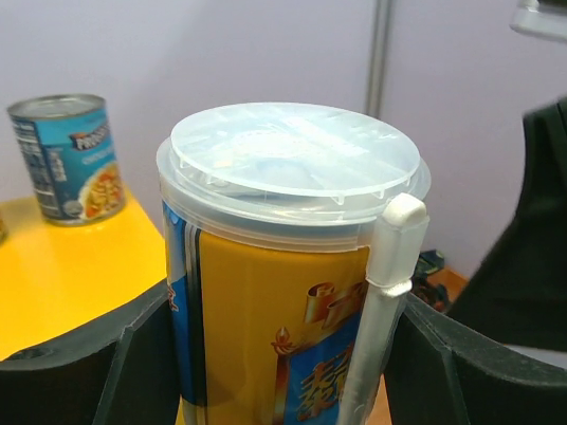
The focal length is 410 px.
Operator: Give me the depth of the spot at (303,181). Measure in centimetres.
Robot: 8.5 cm
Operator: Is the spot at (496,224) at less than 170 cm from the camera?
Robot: yes
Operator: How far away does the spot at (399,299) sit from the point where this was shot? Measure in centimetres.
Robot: 8.7 cm
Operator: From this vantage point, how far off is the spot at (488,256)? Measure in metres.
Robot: 0.185 m
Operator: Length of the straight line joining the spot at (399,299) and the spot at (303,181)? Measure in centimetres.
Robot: 3.3 cm
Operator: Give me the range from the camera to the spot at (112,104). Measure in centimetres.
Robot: 64.8 cm
